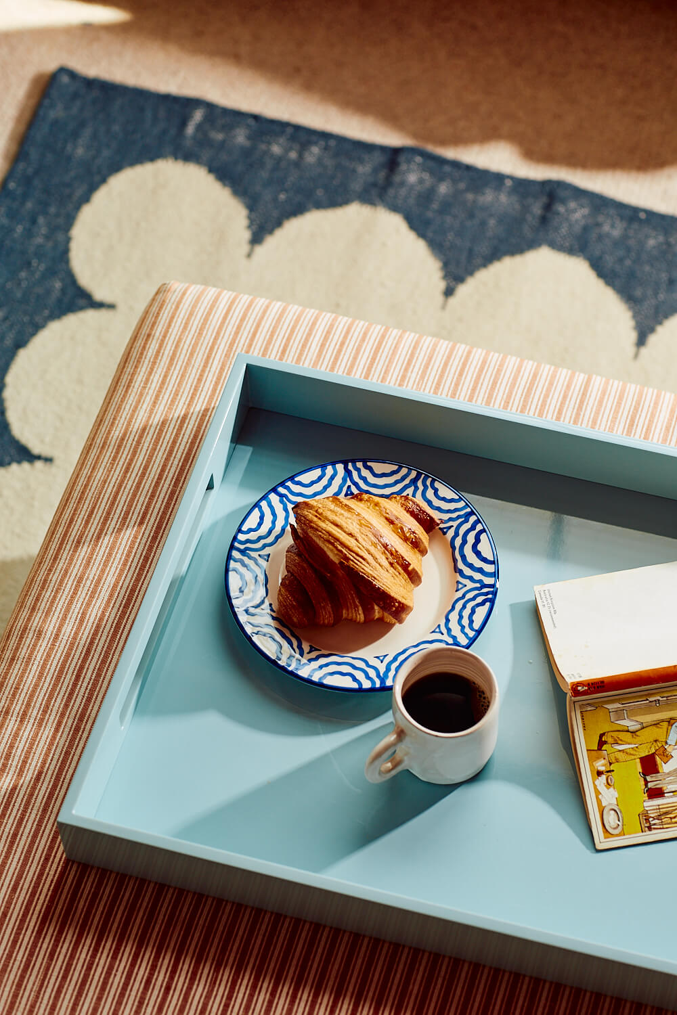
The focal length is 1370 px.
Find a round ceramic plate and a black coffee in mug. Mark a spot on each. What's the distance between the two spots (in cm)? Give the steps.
Round ceramic plate: at (374, 641), depth ≈ 106.6 cm
Black coffee in mug: at (445, 702), depth ≈ 98.4 cm
Difference in the image plane ≈ 6.1 cm
Depth difference = 106.6 - 98.4 = 8.2 cm
Straight-line distance = √(difference in the image plane² + depth difference²) = √(6.1² + 8.2²) = 10.2 cm
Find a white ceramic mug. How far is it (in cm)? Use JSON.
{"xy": [432, 742], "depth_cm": 94.0}
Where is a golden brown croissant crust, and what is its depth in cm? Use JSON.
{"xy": [354, 560], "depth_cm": 104.0}
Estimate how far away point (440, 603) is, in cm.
108.9
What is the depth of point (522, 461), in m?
1.173
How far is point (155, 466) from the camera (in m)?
1.203
